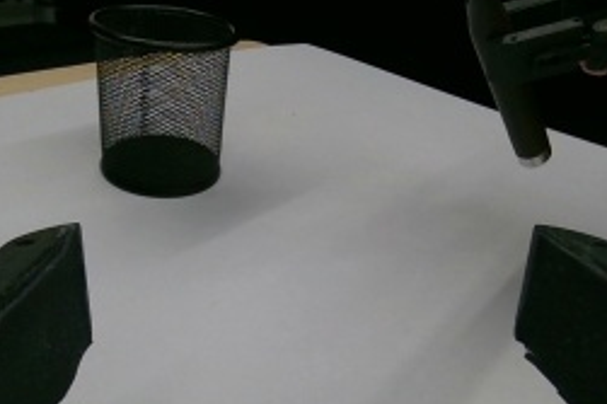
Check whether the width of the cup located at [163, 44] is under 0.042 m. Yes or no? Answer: no
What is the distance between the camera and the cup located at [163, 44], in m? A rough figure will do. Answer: 0.28 m
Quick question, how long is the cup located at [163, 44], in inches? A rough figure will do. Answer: 5 in
